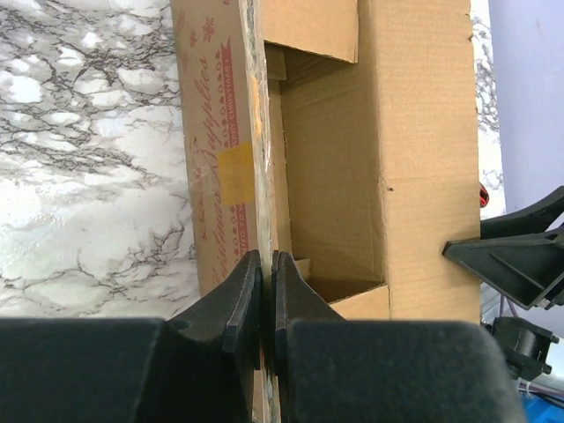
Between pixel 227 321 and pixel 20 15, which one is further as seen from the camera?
pixel 20 15

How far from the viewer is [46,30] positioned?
0.903ft

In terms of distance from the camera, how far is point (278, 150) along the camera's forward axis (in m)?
0.40

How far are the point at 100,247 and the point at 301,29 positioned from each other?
9.71 inches

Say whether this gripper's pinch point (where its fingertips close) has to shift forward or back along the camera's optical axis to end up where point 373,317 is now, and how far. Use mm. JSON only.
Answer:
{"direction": "forward", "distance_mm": 148}

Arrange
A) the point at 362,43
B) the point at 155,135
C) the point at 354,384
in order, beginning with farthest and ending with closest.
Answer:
the point at 155,135
the point at 362,43
the point at 354,384

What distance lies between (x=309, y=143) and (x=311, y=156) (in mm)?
14

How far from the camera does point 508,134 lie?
2.424ft

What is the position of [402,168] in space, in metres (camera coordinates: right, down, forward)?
(0.104, -0.042, 0.307)

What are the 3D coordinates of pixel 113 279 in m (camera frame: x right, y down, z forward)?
(-0.153, 0.057, 0.306)

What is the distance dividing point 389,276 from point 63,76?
1.068 ft

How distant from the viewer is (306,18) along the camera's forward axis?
26.8 cm

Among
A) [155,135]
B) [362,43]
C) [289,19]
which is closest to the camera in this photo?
[289,19]

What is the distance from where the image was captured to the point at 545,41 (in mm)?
662

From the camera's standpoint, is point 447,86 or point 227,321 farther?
point 447,86

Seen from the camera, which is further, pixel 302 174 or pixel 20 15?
pixel 302 174

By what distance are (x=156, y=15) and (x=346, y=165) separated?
23.0 cm

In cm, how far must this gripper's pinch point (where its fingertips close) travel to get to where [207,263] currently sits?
17.4

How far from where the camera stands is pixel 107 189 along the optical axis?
30.2 cm

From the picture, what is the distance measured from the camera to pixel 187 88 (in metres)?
0.31

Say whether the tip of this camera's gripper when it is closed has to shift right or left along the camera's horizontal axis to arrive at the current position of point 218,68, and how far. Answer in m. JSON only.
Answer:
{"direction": "left", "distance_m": 0.038}

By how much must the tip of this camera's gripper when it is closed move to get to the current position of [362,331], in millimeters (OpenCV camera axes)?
(14, -8, -116)

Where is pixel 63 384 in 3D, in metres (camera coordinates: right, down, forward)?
(-0.019, 0.015, 0.030)

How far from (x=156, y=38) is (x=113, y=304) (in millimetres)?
250

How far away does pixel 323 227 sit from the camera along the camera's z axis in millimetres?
362

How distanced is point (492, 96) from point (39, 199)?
31.63 inches

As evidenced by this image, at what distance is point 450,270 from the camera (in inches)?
12.93
